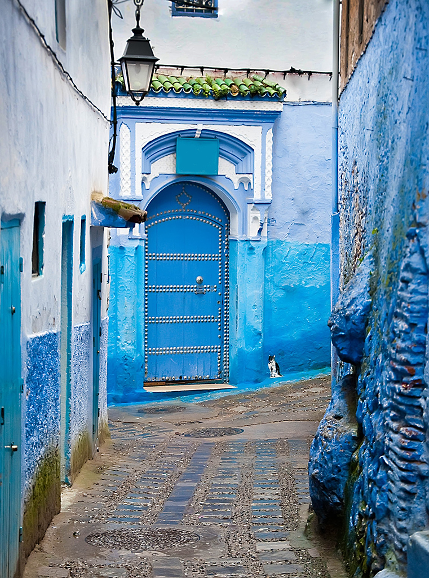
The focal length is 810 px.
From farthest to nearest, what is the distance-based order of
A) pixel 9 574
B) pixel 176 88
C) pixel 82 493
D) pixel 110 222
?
pixel 176 88 → pixel 110 222 → pixel 82 493 → pixel 9 574

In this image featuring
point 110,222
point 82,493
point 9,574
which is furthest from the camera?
point 110,222

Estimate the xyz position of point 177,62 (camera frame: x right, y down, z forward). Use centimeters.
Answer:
(-58, -353, 1261)

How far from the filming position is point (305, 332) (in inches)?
529

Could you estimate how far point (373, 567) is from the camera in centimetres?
419

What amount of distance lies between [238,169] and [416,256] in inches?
347

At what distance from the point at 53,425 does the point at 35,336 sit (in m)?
0.99

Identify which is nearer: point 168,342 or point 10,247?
point 10,247

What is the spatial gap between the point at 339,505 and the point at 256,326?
312 inches

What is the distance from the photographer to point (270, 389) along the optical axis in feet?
41.1

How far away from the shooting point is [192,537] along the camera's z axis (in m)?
5.70

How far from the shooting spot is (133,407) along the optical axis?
11.9m

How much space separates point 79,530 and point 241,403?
6.06 meters

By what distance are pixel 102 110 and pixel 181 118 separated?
3622mm

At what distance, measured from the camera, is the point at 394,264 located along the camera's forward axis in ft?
14.1

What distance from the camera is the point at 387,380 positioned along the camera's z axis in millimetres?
4254

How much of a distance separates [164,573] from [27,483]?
1014mm

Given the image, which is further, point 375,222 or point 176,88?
point 176,88

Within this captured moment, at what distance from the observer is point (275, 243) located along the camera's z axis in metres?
13.2

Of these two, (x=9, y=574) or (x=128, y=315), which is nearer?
(x=9, y=574)

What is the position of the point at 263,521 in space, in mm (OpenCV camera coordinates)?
(364, 1722, 5992)

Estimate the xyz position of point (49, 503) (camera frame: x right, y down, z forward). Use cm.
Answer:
(-118, 153, 577)

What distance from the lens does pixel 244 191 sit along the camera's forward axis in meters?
12.7
